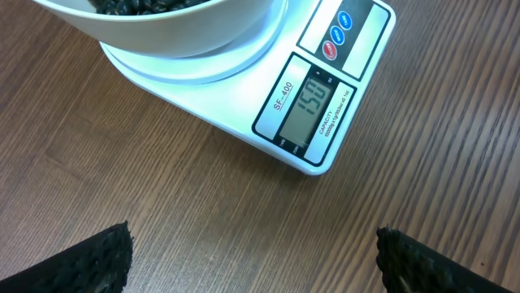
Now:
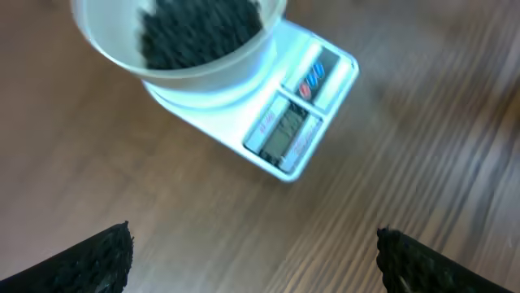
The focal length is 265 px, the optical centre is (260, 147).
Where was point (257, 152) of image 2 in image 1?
[270, 138]
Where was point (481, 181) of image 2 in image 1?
out of view
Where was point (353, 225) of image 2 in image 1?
[399, 225]
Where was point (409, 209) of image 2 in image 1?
[467, 199]
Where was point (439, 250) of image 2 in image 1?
[509, 248]
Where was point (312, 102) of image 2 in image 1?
[340, 66]
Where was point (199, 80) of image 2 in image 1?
[185, 30]
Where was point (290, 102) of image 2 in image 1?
[311, 67]
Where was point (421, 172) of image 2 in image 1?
[478, 151]
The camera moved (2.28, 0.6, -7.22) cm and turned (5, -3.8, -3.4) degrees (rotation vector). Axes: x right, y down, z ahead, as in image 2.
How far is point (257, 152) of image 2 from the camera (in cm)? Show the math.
Same point in image 1: (270, 138)
Lens distortion: small
With the camera's turn undone = (270, 138) rotated by (-5, 3.8, 3.4) degrees = (288, 162)
Disparity in x = 288 - 257 = 31 px
Pixels from centre = 288 - 260 = 28 px
Depth = (focal length * move right - pixels from centre * move ahead) / disparity = (265 * 2.28 - 28 * (-7.22)) / 31 = (604.2 - (-202.16)) / 31 = 806.36 / 31 = 26.0 cm
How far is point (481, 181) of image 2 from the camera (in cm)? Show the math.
Same point in image 1: out of view, so can't triangulate
Depth by eye: about 26.3 cm
